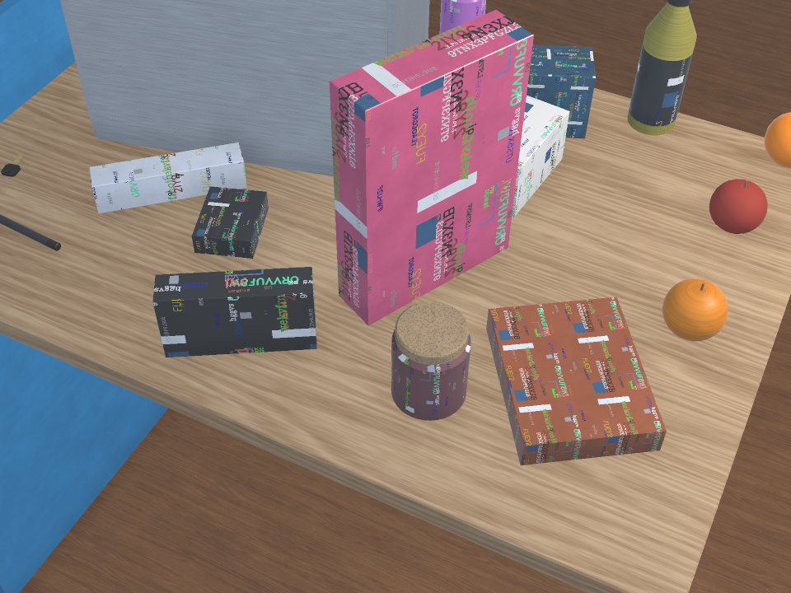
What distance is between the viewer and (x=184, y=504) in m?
2.040

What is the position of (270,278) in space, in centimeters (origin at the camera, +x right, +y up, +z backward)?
(-12.8, 1.8, -109.3)

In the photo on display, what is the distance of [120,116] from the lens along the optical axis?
1.346 metres

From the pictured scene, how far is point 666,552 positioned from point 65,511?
1.312m

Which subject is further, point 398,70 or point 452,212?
point 452,212

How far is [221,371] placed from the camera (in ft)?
3.686

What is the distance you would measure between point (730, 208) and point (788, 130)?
0.528ft

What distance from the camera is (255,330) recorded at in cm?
111.5

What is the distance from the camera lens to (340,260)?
1149 millimetres

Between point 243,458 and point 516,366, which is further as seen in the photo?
point 243,458

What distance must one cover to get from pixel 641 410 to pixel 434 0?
2.428m

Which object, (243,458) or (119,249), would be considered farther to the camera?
(243,458)

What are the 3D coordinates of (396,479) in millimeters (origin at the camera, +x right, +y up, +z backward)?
(1, -178, -1034)

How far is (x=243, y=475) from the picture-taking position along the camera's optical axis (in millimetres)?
2086

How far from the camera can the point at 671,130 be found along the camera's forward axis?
55.37 inches

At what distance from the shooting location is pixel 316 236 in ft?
4.146

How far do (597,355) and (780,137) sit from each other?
43.2cm
